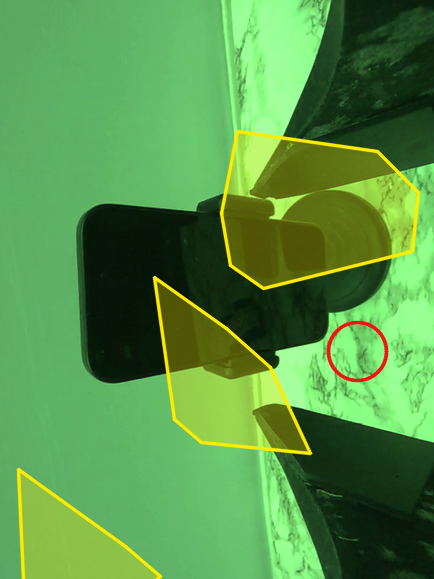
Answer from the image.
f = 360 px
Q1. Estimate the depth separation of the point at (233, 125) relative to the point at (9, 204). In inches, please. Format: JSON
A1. {"result_in": 5.9}

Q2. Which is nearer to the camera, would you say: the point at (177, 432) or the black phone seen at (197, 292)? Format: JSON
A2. {"result": "black phone seen at (197, 292)"}

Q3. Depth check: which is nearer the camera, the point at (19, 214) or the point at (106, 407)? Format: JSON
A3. {"result": "point at (19, 214)"}

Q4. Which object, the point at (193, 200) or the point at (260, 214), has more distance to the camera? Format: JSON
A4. {"result": "point at (193, 200)"}

